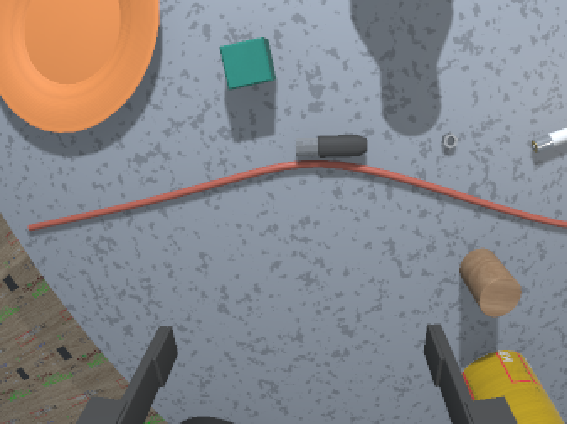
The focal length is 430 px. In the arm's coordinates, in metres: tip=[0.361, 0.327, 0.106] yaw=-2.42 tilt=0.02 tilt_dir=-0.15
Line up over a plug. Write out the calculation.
Plug: pixel (332, 145)
Spot straight below the gripper: (308, 223)
Error right in the picture ≈ 0.018 m
Error up in the picture ≈ 0.060 m
Picture right, in the arm's axes = (cos(yaw), sin(yaw)) = (cos(-2.42), sin(-2.42)) = (-0.751, -0.661)
Picture up, in the arm's axes = (-sin(yaw), cos(yaw)) = (0.661, -0.751)
Move = error right × picture right + error up × picture up = 0.018 × (-0.751, -0.661) + 0.060 × (0.661, -0.751) = (0.026, -0.057) m
Target = tip + move = (0.361, 0.327) + (0.026, -0.057) = (0.387, 0.270) m
Distance to move = √(0.026² + (-0.057)²) = 0.063 m
Already lined up (within 0.02 m)? 0.063 ≥ 0.02, so no
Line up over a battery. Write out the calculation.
Battery: pixel (557, 138)
Spot straight below the gripper: (308, 223)
Error right in the picture ≈ 0.186 m
Error up in the picture ≈ 0.065 m
Picture right, in the arm's axes = (cos(yaw), sin(yaw)) = (cos(-2.42), sin(-2.42)) = (-0.751, -0.661)
Picture up, in the arm's axes = (-sin(yaw), cos(yaw)) = (0.661, -0.751)
Move = error right × picture right + error up × picture up = 0.186 × (-0.751, -0.661) + 0.065 × (0.661, -0.751) = (-0.097, -0.172) m
Target = tip + move = (0.361, 0.327) + (-0.097, -0.172) = (0.264, 0.155) m
Distance to move = √((-0.097)² + (-0.172)²) = 0.197 m
Already lined up (within 0.02 m)? 0.197 ≥ 0.02, so no
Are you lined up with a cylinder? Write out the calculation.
Cylinder: pixel (490, 283)
Spot straight below the gripper: (308, 223)
Error right in the picture ≈ 0.125 m
Error up in the picture ≈ -0.029 m
Picture right, in the arm's axes = (cos(yaw), sin(yaw)) = (cos(-2.42), sin(-2.42)) = (-0.751, -0.661)
Picture up, in the arm's axes = (-sin(yaw), cos(yaw)) = (0.661, -0.751)
Move = error right × picture right + error up × picture up = 0.125 × (-0.751, -0.661) + (-0.029) × (0.661, -0.751) = (-0.113, -0.061) m
Target = tip + move = (0.361, 0.327) + (-0.113, -0.061) = (0.248, 0.266) m
Distance to move = √((-0.113)² + (-0.061)²) = 0.128 m
Lined up (within 0.02 m)? 0.128 ≥ 0.02, so no
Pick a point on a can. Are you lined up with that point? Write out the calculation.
Can: pixel (525, 404)
Spot straight below the gripper: (308, 223)
Error right in the picture ≈ 0.165 m
Error up in the picture ≈ -0.126 m
Picture right, in the arm's axes = (cos(yaw), sin(yaw)) = (cos(-2.42), sin(-2.42)) = (-0.751, -0.661)
Picture up, in the arm's axes = (-sin(yaw), cos(yaw)) = (0.661, -0.751)
Move = error right × picture right + error up × picture up = 0.165 × (-0.751, -0.661) + (-0.126) × (0.661, -0.751) = (-0.207, -0.014) m
Target = tip + move = (0.361, 0.327) + (-0.207, -0.014) = (0.154, 0.313) m
Distance to move = √((-0.207)² + (-0.014)²) = 0.207 m
Lined up (within 0.02 m)? 0.207 ≥ 0.02, so no
